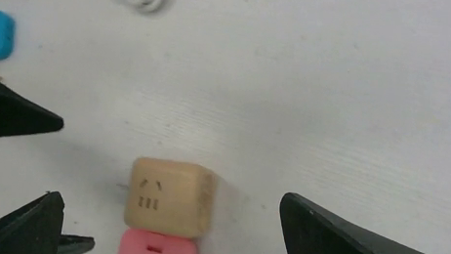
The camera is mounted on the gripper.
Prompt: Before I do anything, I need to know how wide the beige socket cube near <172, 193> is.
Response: 6.9 centimetres.

